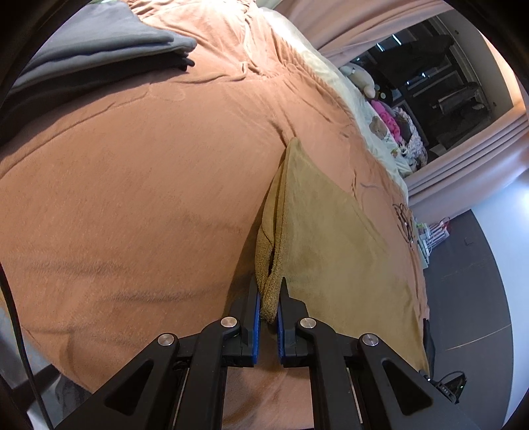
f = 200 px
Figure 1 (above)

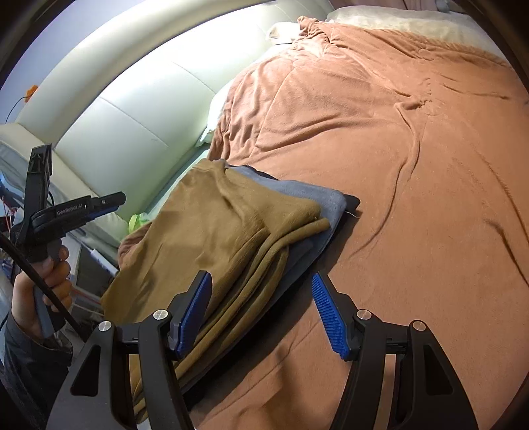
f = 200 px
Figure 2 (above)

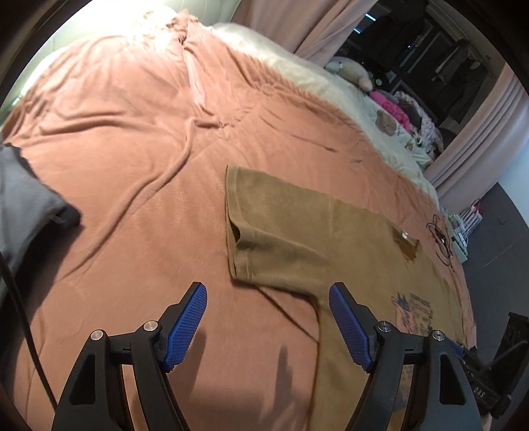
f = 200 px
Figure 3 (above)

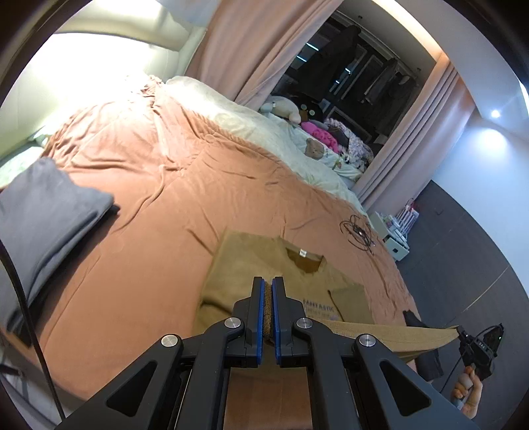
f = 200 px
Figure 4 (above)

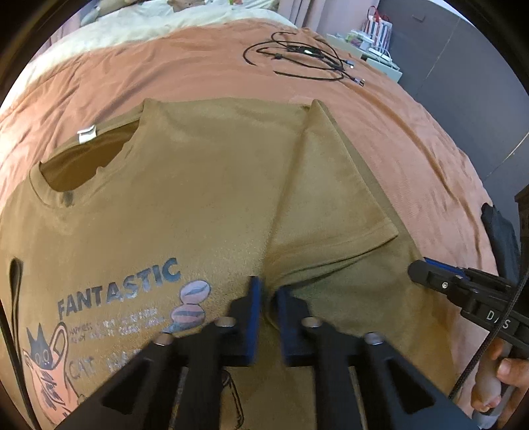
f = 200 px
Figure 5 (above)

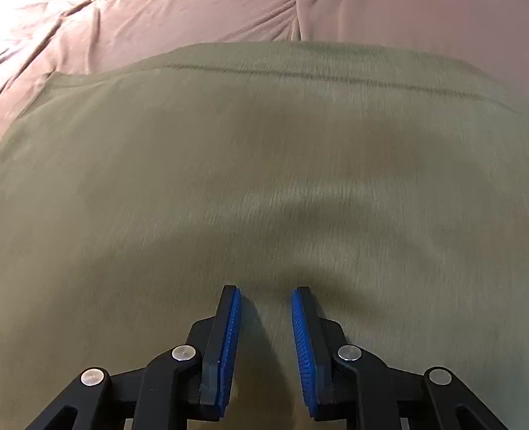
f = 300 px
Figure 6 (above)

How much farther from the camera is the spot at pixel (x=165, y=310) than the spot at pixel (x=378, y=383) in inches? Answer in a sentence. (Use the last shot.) Taking the spot at pixel (x=378, y=383) as the reference, the spot at pixel (x=165, y=310) is farther away by 3.0 inches.
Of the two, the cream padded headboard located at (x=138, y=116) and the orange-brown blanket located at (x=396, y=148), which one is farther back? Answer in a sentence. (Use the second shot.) Of the cream padded headboard located at (x=138, y=116) and the orange-brown blanket located at (x=396, y=148), the one with the larger depth is the cream padded headboard.
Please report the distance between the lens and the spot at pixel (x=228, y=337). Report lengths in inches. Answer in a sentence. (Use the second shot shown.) The depth of the spot at pixel (x=228, y=337) is 5.1 inches.
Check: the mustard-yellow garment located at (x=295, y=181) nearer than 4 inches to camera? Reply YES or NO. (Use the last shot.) NO
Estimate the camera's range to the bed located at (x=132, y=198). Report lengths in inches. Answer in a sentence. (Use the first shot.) The depth of the bed located at (x=132, y=198) is 5.2 inches.
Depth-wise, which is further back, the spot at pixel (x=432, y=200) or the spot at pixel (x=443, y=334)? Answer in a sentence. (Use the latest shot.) Out of the spot at pixel (x=432, y=200) and the spot at pixel (x=443, y=334), the one further from the camera is the spot at pixel (x=432, y=200).
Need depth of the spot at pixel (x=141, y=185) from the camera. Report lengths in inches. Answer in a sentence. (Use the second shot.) From where the picture was taken, the spot at pixel (x=141, y=185) is about 27.0 inches away.
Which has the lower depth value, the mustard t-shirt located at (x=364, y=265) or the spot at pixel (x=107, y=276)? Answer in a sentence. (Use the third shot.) Between the spot at pixel (x=107, y=276) and the mustard t-shirt located at (x=364, y=265), the nearer to the camera turns out to be the spot at pixel (x=107, y=276).
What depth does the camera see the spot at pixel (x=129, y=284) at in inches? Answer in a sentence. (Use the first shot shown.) Relative to the camera, the spot at pixel (x=129, y=284) sits at a depth of 4.3 inches.
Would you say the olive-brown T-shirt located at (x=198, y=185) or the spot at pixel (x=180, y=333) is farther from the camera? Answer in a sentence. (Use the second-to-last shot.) Of the olive-brown T-shirt located at (x=198, y=185) and the spot at pixel (x=180, y=333), the more distant from the viewpoint is the olive-brown T-shirt located at (x=198, y=185).
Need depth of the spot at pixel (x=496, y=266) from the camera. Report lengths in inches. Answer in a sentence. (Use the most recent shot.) The distance from the camera to the spot at pixel (x=496, y=266) is 5.2 inches.
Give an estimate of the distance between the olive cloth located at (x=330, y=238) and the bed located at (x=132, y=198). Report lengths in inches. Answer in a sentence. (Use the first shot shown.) A string stretched from the olive cloth located at (x=330, y=238) to the bed located at (x=132, y=198) would measure 10.3 inches.
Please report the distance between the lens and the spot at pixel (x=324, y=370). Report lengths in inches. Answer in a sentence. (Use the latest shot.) Along the camera's viewing axis, the spot at pixel (x=324, y=370) is 3.0 inches out.
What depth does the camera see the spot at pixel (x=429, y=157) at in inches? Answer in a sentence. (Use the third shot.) The spot at pixel (x=429, y=157) lies at roughly 47.7 inches from the camera.
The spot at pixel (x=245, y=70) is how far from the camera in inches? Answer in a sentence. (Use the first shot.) The spot at pixel (x=245, y=70) is at a depth of 15.8 inches.
